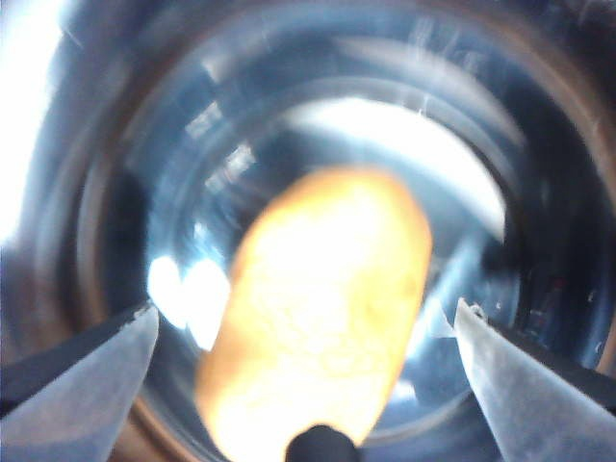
Q1. Q: how far are the fingertips from the orange-brown potato at (318,314)? Answer in mm. A rough figure will do. Tell me briefly.
A1. About 28 mm from the orange-brown potato at (318,314).

